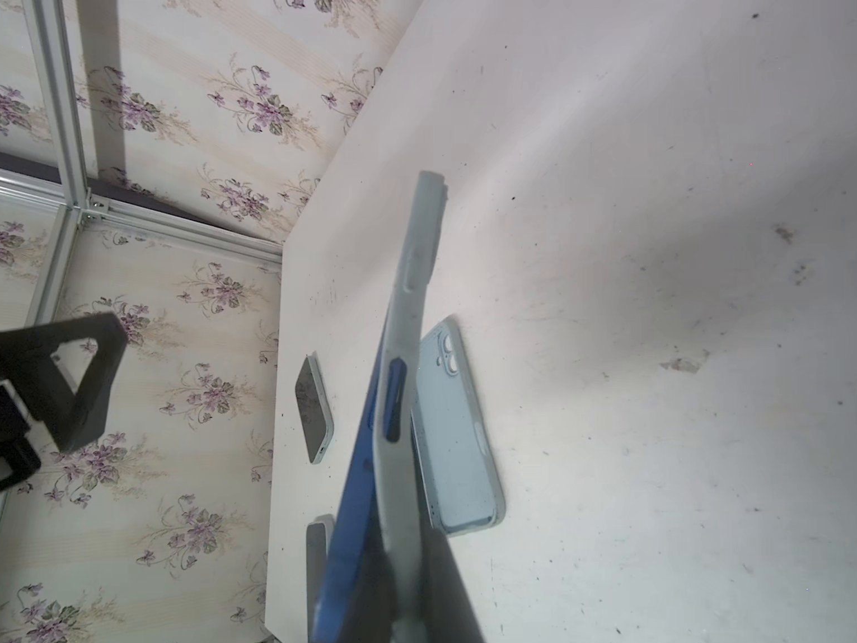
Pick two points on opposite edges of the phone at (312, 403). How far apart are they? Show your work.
Actual span ≈ 14.7 cm
Endpoints: (304, 361), (323, 454)
Apparent span = √((323 - 304)² + (454 - 361)²) = 95 px
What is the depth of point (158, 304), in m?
0.762
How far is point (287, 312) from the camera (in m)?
0.768
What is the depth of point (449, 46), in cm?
39.2
